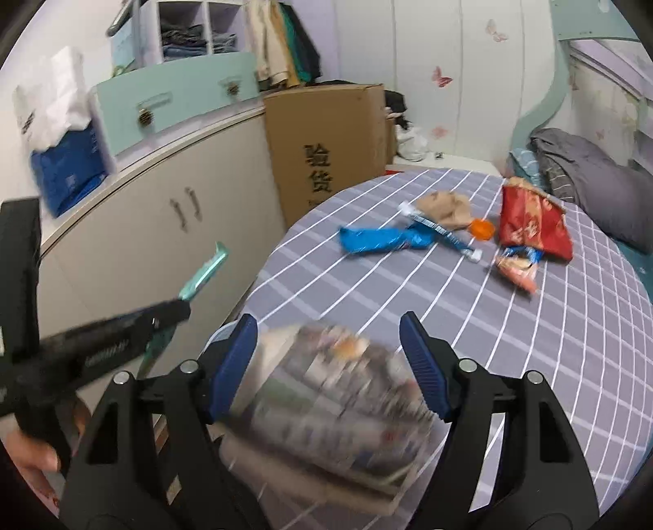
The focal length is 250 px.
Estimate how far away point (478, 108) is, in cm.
111.7
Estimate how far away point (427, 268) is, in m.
0.230
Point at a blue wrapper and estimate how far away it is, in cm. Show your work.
Position in the image: (372, 240)
Edge pixels: (340, 240), (434, 240)
Apparent size = 434 - 340 = 94 px
True size: about 9.8 cm
Depth = focal length * true size / apparent size = 250 * 9.8 / 94 = 26.1 cm
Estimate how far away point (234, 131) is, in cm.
81.4
